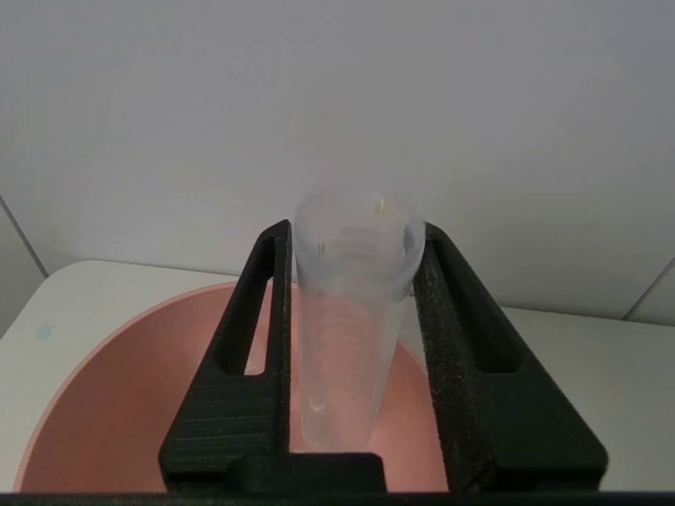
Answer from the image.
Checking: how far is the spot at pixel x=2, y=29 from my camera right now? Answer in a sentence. From the viewpoint of this photo, the spot at pixel x=2, y=29 is 19.1 cm away.
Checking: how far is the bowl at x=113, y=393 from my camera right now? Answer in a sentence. From the viewpoint of this photo, the bowl at x=113, y=393 is 18.3 cm away.
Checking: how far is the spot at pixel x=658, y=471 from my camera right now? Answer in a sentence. From the viewpoint of this photo, the spot at pixel x=658, y=471 is 23.5 cm away.
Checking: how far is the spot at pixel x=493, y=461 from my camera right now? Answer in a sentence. From the viewpoint of this photo, the spot at pixel x=493, y=461 is 6.4 cm away.
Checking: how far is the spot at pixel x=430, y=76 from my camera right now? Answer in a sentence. From the viewpoint of this photo, the spot at pixel x=430, y=76 is 19.9 cm away.
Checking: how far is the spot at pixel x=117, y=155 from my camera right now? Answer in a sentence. From the viewpoint of this photo, the spot at pixel x=117, y=155 is 23.9 cm away.
